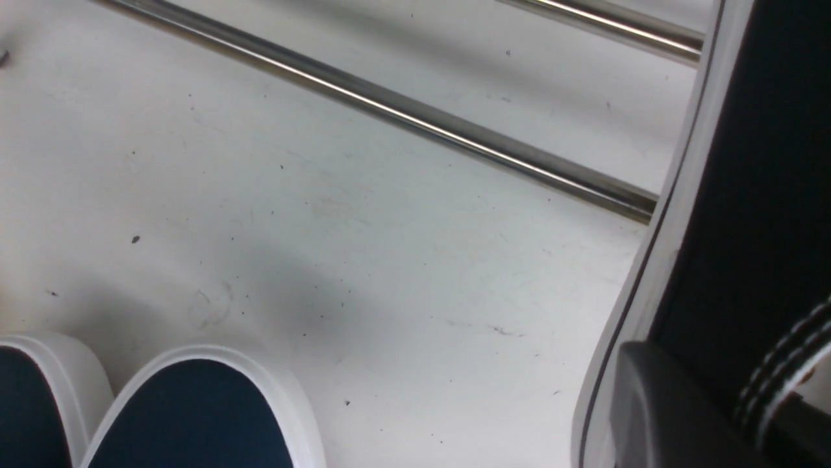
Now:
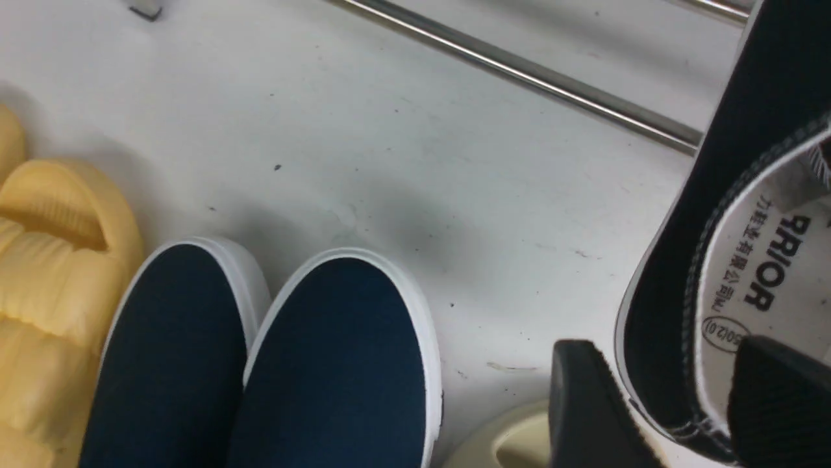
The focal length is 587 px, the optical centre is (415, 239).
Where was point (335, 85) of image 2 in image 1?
[208, 140]
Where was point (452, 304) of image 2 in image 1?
[347, 402]
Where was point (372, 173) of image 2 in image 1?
[251, 241]
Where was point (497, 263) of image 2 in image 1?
[402, 347]
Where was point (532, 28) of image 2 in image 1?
[433, 71]
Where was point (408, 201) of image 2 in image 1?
[294, 274]
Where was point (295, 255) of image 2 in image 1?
[151, 348]
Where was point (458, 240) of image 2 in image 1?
[354, 320]
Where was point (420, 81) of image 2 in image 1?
[307, 133]
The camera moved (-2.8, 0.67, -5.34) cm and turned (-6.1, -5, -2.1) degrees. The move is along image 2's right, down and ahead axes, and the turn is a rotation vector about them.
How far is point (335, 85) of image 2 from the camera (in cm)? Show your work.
Match in image 1: (208, 140)
Lens distortion: small
Without the rotation = (208, 140) rotated by (6.1, 5, 2.1) degrees = (265, 71)
Disparity in x = 265 − 335 = -70 px
Pixels from centre = 265 − 415 = -150 px
Depth = (focal length × move right − pixels from centre × move ahead) / disparity = (587 × (-2.8) − (-150) × (-5.34)) / (-70) = (-1643.6 − 801) / (-70) = -2444.6 / (-70) = 34.9 cm
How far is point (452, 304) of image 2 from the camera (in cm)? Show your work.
Match in image 1: (347, 402)
Lens distortion: small
Without the rotation = (347, 402) rotated by (6.1, 5, 2.1) degrees = (395, 334)
Disparity in x = 395 − 452 = -57 px
Pixels from centre = 395 − 415 = -20 px
Depth = (focal length × move right − pixels from centre × move ahead) / disparity = (587 × (-2.8) − (-20) × (-5.34)) / (-57) = (-1643.6 − 106.8) / (-57) = -1750.4 / (-57) = 30.7 cm
